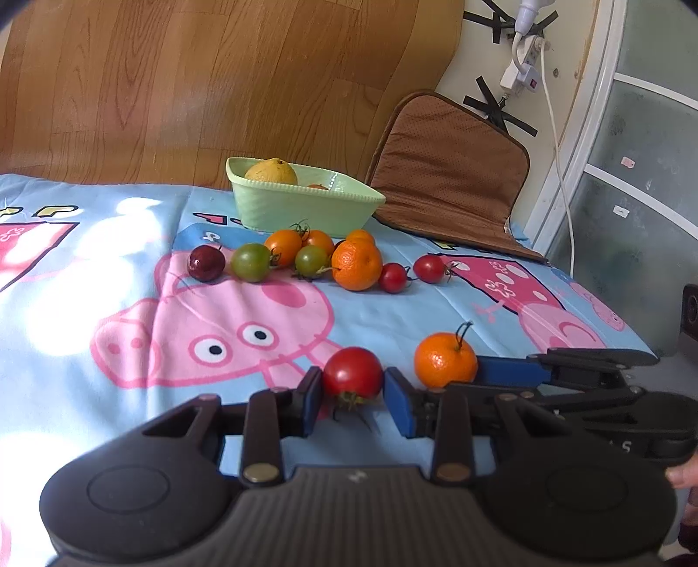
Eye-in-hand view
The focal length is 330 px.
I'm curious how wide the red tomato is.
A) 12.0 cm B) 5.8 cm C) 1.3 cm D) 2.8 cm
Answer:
D
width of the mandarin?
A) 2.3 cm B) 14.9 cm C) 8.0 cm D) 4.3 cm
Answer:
D
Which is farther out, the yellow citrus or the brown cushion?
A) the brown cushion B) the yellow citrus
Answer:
A
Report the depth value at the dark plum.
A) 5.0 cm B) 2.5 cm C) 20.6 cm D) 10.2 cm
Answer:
C
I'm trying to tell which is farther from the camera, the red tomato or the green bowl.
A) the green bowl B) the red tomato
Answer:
A
